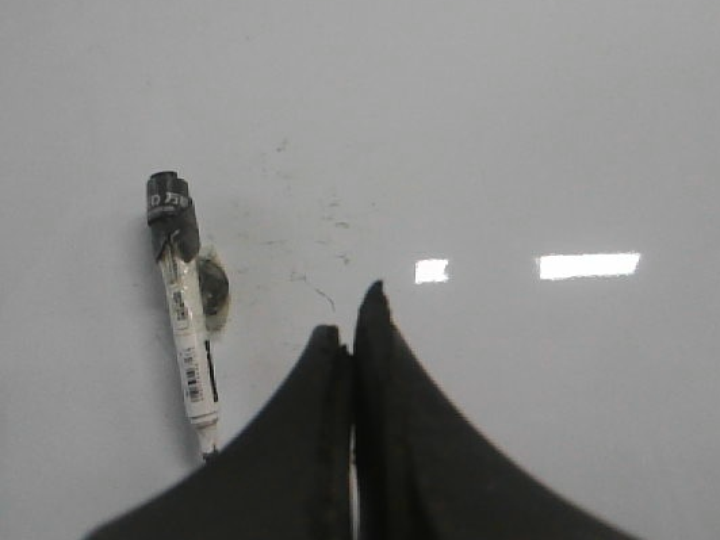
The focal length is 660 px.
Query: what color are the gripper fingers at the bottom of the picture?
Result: they're black.
Query: Range to the white marker @ (184,311)? I need it in centimetres.
Result: ~30.8 centimetres
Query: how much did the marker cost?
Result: i can't tell the marker's price from a photo.
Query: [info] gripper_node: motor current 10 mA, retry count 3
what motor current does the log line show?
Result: the log line shows a motor current of 10 mA.
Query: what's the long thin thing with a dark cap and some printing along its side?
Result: a marker pen
